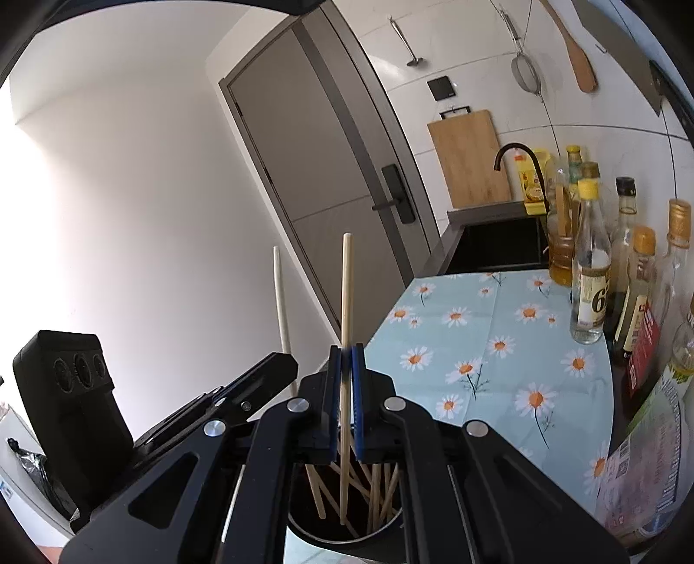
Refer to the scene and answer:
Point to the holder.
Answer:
(329,538)

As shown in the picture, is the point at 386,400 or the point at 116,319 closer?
the point at 386,400

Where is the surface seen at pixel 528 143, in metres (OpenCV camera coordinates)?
(0.682, -0.531, 0.698)

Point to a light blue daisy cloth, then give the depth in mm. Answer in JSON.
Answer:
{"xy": [499, 347], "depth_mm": 390}

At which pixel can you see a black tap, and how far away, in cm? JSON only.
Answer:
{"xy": [536, 164], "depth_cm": 61.6}

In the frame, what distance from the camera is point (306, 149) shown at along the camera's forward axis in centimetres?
126.2

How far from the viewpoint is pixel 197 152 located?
3.977 ft

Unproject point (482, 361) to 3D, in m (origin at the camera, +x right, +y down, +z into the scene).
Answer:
(0.226, 0.121, 0.382)

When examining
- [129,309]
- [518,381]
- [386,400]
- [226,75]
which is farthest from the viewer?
[226,75]

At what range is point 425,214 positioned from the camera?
112.9cm

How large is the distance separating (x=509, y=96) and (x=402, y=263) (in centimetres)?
96.4

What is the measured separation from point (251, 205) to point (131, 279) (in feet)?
2.774

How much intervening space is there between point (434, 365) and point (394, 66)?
1088mm

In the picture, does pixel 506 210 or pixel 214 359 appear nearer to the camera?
pixel 506 210

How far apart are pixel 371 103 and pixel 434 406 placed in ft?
3.761

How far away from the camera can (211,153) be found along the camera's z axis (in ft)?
4.211

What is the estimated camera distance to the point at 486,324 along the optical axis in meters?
0.453

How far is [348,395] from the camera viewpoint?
13.0cm

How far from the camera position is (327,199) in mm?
1381

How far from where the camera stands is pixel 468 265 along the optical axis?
82.2cm
